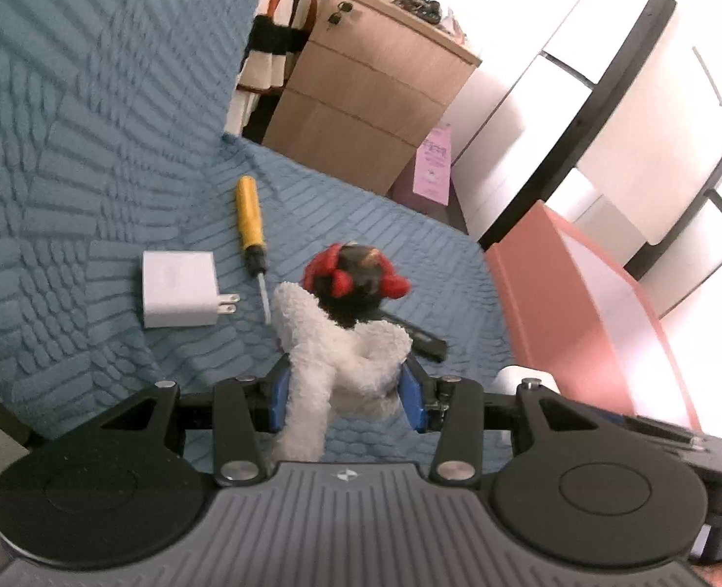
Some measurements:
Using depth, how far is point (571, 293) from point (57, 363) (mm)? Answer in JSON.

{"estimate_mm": 415}

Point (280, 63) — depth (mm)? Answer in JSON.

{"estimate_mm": 705}

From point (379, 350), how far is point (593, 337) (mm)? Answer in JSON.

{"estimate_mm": 246}

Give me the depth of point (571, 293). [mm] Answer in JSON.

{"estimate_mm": 328}

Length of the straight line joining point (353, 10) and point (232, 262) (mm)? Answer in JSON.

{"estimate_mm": 740}

